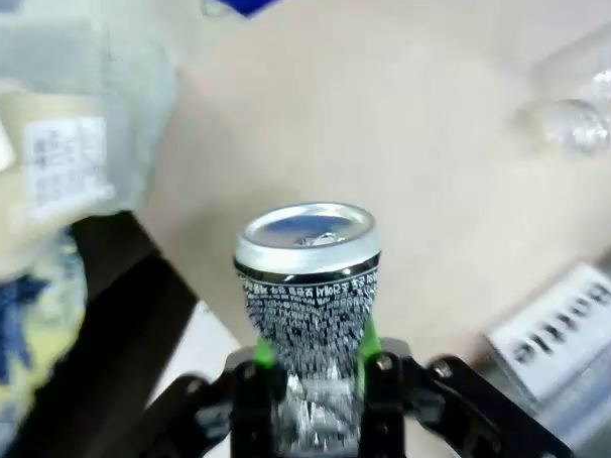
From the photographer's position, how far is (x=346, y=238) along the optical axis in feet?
0.352

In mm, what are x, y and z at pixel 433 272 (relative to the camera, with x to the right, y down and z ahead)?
(90, 31, 248)

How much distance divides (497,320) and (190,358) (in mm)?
1175

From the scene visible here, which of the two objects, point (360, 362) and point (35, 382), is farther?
point (35, 382)

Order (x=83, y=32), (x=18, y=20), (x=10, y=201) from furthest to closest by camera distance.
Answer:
(x=18, y=20), (x=83, y=32), (x=10, y=201)

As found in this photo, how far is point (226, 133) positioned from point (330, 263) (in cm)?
14.9

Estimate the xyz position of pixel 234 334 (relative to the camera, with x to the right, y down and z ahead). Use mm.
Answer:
(-51, 75, 252)

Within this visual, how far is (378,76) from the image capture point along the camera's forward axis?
214 mm

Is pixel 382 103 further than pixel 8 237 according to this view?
Yes

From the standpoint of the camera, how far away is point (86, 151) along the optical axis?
0.147 metres

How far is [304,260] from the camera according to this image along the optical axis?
10.2 centimetres

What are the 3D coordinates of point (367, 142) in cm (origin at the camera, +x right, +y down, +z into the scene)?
(3.9, -5.4, 22.5)

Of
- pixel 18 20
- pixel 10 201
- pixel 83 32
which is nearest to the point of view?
pixel 10 201

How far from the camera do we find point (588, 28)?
0.205m

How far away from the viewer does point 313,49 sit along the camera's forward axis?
0.687 feet

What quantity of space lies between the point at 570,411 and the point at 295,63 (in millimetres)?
292

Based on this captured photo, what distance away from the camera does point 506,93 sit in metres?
0.219

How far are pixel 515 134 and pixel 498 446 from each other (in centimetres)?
22.2

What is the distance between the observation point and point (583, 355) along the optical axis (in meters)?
0.192

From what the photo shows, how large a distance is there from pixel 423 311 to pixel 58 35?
290mm

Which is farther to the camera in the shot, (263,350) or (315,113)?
(315,113)

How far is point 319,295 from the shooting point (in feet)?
0.336

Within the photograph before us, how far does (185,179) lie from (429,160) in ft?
0.522
